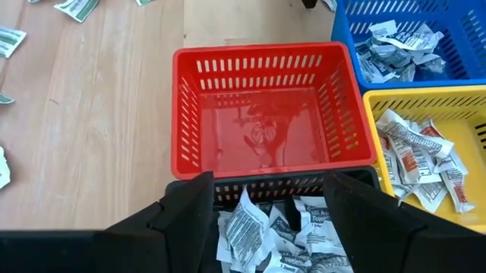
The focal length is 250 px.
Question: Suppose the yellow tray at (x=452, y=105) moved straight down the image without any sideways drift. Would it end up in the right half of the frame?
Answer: yes

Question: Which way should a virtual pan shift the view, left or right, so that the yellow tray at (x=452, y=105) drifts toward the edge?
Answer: left

